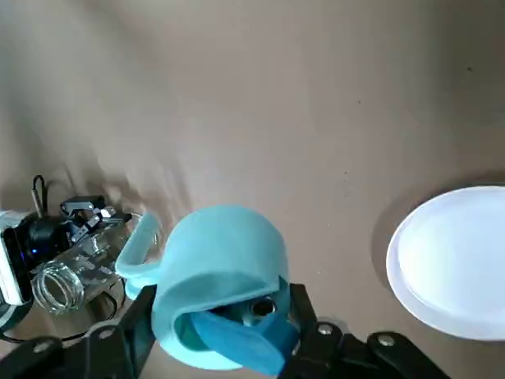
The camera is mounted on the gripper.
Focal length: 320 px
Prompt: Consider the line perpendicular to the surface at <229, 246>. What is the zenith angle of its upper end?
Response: approximately 82 degrees

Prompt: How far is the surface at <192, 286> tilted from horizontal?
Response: approximately 24 degrees

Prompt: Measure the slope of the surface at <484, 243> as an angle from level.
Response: approximately 2 degrees

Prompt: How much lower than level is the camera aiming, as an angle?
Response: approximately 64 degrees

